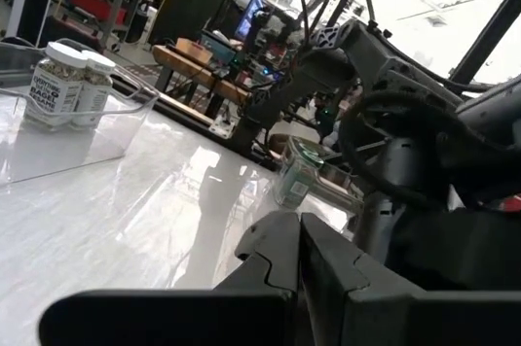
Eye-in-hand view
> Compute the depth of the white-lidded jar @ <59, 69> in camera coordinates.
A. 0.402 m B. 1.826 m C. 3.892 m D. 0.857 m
A.
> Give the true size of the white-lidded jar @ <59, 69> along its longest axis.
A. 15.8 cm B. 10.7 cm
B.
